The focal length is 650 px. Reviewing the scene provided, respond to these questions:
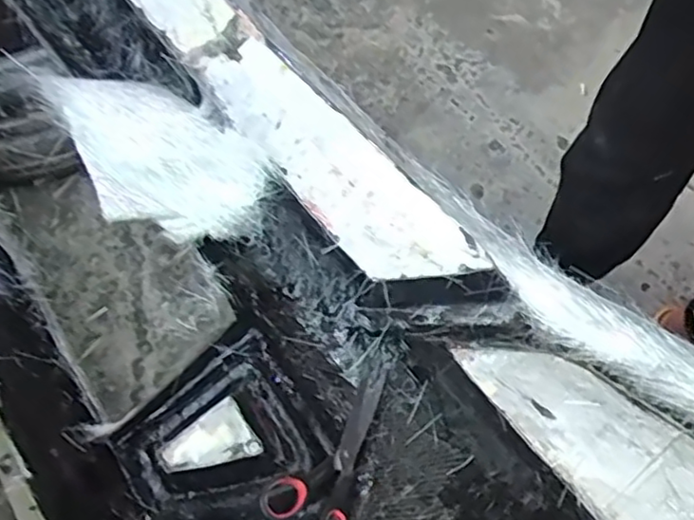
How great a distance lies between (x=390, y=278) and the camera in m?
0.686

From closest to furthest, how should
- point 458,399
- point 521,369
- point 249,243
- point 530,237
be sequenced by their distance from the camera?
point 521,369
point 458,399
point 249,243
point 530,237

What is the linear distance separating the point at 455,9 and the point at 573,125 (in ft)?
1.154

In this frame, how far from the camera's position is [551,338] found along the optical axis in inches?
25.86

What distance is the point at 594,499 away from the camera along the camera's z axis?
1.514ft

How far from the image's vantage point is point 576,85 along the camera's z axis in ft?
3.979

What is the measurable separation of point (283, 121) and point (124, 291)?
0.427m

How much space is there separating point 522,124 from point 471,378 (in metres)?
0.712

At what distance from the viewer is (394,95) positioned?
1207 millimetres

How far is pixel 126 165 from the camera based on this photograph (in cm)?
75.0

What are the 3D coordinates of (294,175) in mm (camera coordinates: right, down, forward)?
(-61, -99, 757)

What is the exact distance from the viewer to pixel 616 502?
454mm

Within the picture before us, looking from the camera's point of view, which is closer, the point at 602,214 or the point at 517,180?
the point at 602,214

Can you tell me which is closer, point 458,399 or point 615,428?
point 615,428

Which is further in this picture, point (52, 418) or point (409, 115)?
point (409, 115)

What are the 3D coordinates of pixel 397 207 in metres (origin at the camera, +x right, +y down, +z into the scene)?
(0.056, -0.058, 0.720)

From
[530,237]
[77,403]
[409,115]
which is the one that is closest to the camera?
[77,403]

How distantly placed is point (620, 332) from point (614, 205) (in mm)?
139

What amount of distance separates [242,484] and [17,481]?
19.7 centimetres

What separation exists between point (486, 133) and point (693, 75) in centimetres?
60.5

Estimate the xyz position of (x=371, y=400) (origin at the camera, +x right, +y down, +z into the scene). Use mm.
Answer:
(26, 146, 676)

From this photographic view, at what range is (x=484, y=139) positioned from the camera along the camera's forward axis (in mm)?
1154

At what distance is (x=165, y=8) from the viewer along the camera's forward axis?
878 mm
